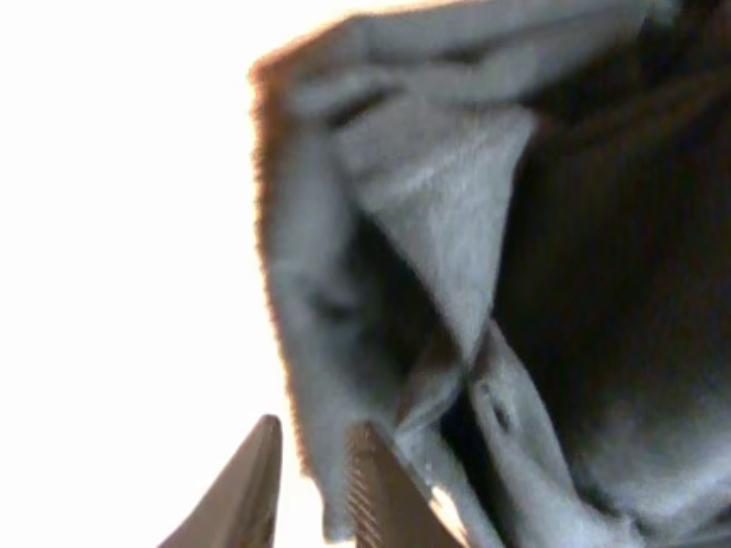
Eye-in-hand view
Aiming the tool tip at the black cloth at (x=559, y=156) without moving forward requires 7.7 cm to the right and 2.1 cm up.
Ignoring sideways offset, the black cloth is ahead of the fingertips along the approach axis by 9.7 cm.
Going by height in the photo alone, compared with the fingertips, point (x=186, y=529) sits lower.
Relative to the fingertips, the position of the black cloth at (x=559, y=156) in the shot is higher.
